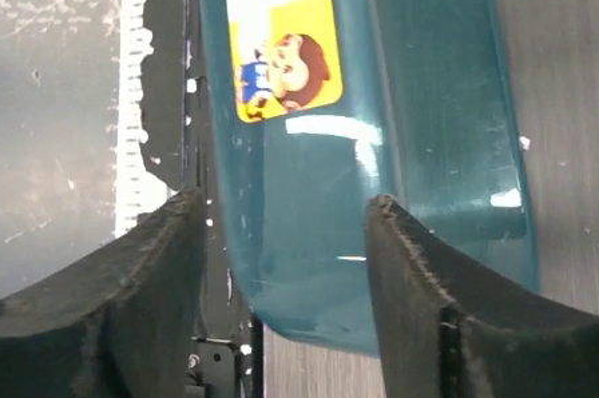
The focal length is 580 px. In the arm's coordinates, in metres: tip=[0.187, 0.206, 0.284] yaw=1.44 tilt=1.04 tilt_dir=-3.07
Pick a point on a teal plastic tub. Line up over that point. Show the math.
Teal plastic tub: pixel (363, 112)
Going straight down, the gripper lands at: (337, 209)
Offset right in the image ~ 0.011 m
Offset up in the image ~ 0.032 m
Image right, in the arm's axes = (cos(yaw), sin(yaw)) = (cos(1.44), sin(1.44)) = (0.130, 0.991)
Image up, in the arm's axes = (-sin(yaw), cos(yaw)) = (-0.991, 0.130)
Move = offset right * image right + offset up * image up = 0.011 * (0.130, 0.991) + 0.032 * (-0.991, 0.130) = (-0.030, 0.015) m
New position = tip + move = (0.187, 0.206) + (-0.030, 0.015) = (0.157, 0.221) m
Length of the move = sqrt((-0.030)**2 + 0.015**2) = 0.034 m
Lined up before moving (within 0.02 m)? 0.034 >= 0.02, so no
